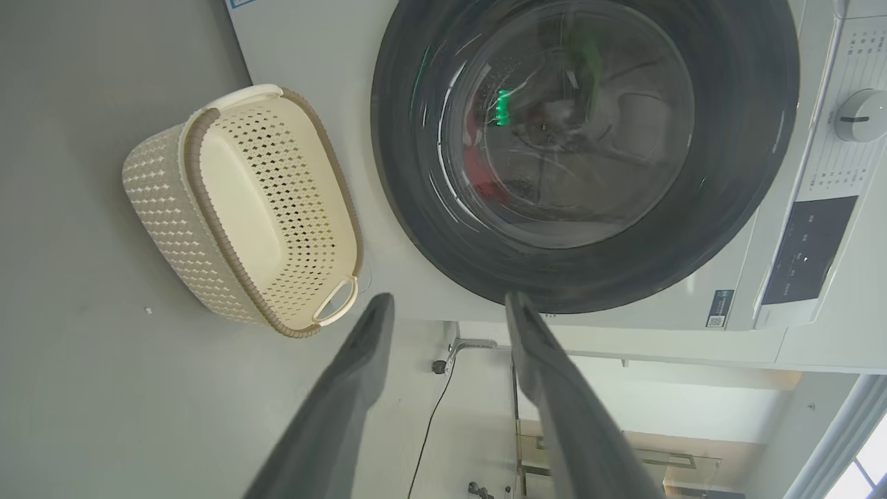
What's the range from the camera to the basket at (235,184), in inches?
Around 18.1 inches.

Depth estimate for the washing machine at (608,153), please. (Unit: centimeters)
The washing machine at (608,153) sits about 41.8 centimeters away.

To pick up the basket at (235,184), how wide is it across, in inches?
9.0 inches

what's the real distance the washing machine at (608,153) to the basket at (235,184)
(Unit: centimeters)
It comes to 49.1 centimeters.

